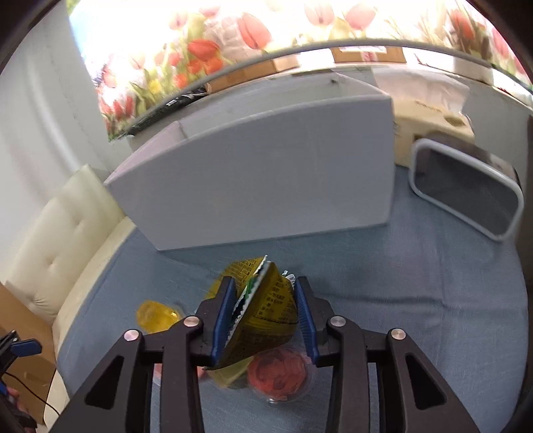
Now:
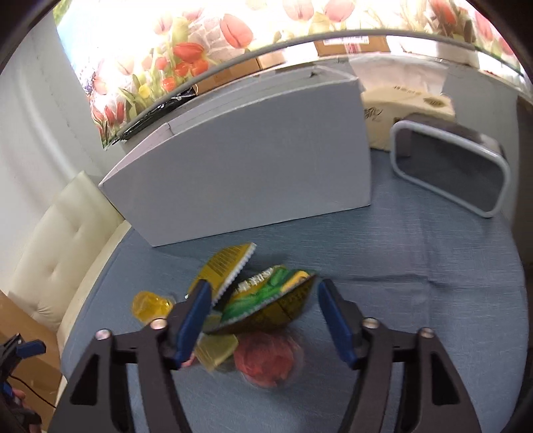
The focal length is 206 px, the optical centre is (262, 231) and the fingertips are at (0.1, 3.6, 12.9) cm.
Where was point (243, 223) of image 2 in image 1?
[254, 234]
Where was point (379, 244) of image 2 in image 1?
[396, 264]
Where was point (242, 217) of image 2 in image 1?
[255, 228]
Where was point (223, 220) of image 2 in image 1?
[234, 230]
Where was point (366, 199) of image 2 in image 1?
[385, 217]
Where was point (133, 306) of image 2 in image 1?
[138, 315]
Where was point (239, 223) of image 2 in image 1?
[249, 233]
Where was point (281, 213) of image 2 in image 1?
[296, 225]
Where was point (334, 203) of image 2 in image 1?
[351, 219]
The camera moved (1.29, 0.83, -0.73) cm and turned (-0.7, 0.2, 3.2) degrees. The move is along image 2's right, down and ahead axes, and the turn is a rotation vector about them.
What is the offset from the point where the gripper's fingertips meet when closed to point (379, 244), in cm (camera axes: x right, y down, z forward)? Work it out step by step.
Match in image 1: (396, 264)
Lens distortion: too large to triangulate
Depth ≈ 14.3 cm
Right of the camera ≈ 9.2 cm
Down from the camera ≈ 1.1 cm
From the fingertips = (right, down, depth) − fingertips = (9.2, 1.1, 14.3) − (0.1, 3.6, 12.9) = (9.1, -2.5, 1.4) cm
Between the fingers? no
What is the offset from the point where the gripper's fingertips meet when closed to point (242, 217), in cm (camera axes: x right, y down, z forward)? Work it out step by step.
Match in image 1: (255, 228)
Lens distortion: too large to triangulate
Depth ≈ 20.0 cm
Right of the camera = (x − centre x) × depth ÷ focal length = (242 − 262) × 20.0 ÷ 206 = -1.9 cm
Down from the camera = (y − centre y) × depth ÷ focal length = (217 − 231) × 20.0 ÷ 206 = -1.4 cm
From the fingertips = (right, down, depth) − fingertips = (-1.9, -1.4, 20.0) − (0.1, 3.6, 12.9) = (-2.0, -5.0, 7.1) cm
Between the fingers? no
